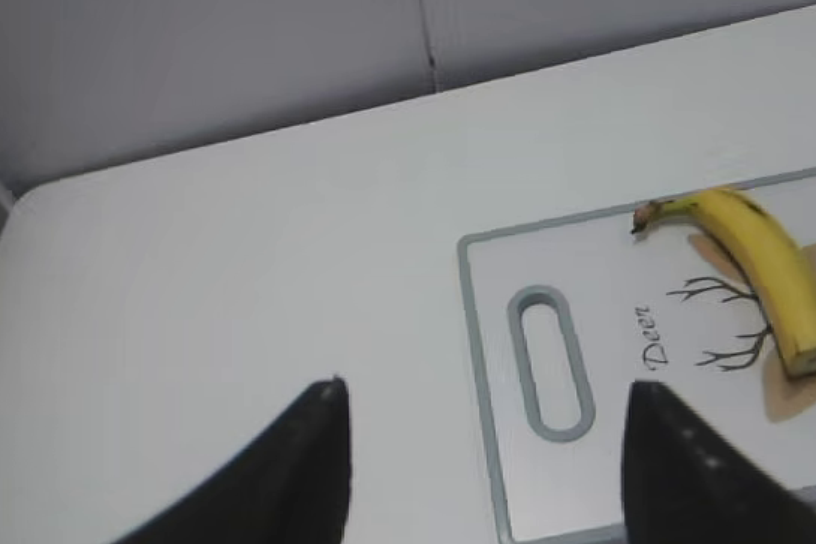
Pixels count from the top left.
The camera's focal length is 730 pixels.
Relative to the hand, does the banana fall on the left or right? -> Right
How far do the arm's fingertips sit from the cutting board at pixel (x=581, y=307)? (in cm) -> Roughly 36.7 centimetres
Project the fingertip-to-banana vector onto the approach axis: how long is it? (in cm) -> Roughly 30.1 centimetres
